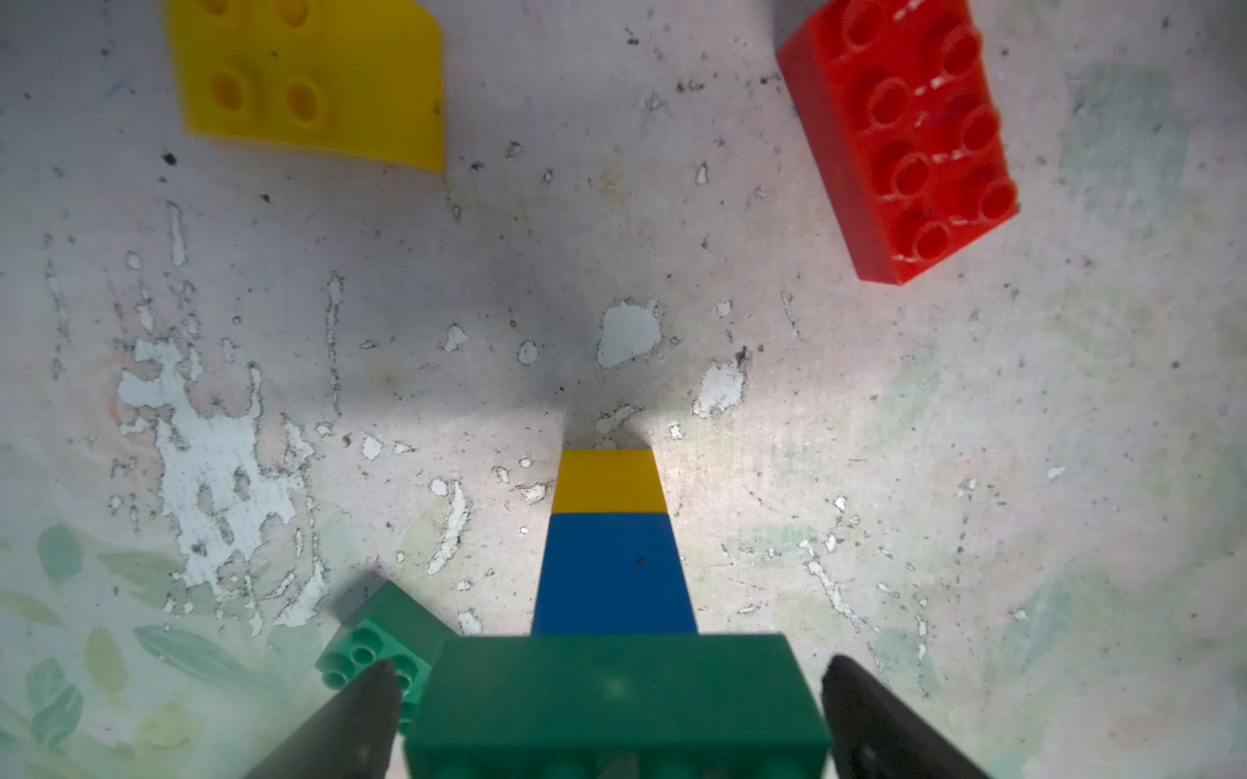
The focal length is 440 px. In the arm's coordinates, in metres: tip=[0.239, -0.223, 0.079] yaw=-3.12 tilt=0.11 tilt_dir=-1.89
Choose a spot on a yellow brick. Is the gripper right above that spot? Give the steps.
Yellow brick: pixel (317, 74)
Spot straight below the gripper: (602, 495)
Error right in the picture ≈ -0.066 m
Error up in the picture ≈ 0.115 m
Picture right, in the arm's axes = (cos(yaw), sin(yaw)) = (cos(-3.12), sin(-3.12)) = (-1.000, -0.022)
Picture up, in the arm's axes = (-sin(yaw), cos(yaw)) = (0.022, -1.000)
Move = error right · picture right + error up · picture up = -0.066 · (-1.000, -0.022) + 0.115 · (0.022, -1.000) = (0.069, -0.114) m
Target = tip + move = (0.239, -0.223) + (0.069, -0.114) = (0.308, -0.337) m
Distance to move = √(0.069² + (-0.114)²) = 0.133 m
Lined up (within 0.02 m)? 0.133 ≥ 0.02, so no
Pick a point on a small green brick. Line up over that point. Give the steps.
Small green brick: pixel (391, 628)
Spot straight below the gripper: (602, 495)
Error right in the picture ≈ -0.077 m
Error up in the picture ≈ -0.041 m
Picture right, in the arm's axes = (cos(yaw), sin(yaw)) = (cos(-3.12), sin(-3.12)) = (-1.000, -0.022)
Picture up, in the arm's axes = (-sin(yaw), cos(yaw)) = (0.022, -1.000)
Move = error right · picture right + error up · picture up = -0.077 · (-1.000, -0.022) + (-0.041) · (0.022, -1.000) = (0.076, 0.043) m
Target = tip + move = (0.239, -0.223) + (0.076, 0.043) = (0.315, -0.180) m
Distance to move = √(0.076² + 0.043²) = 0.087 m
Lined up already (within 0.02 m)? 0.087 ≥ 0.02, so no
